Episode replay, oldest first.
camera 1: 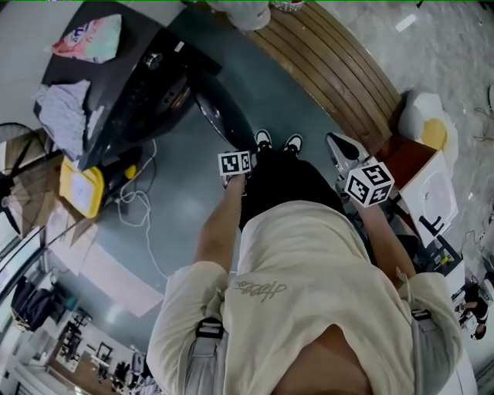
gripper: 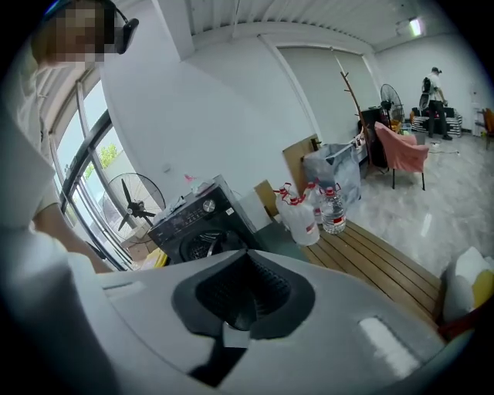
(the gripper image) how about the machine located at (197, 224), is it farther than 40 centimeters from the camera yes
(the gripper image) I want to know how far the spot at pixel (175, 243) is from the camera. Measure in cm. 64.6 centimeters
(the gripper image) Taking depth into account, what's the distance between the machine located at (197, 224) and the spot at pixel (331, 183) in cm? 131.3 centimeters
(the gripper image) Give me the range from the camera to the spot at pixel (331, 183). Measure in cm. 110.2 centimeters
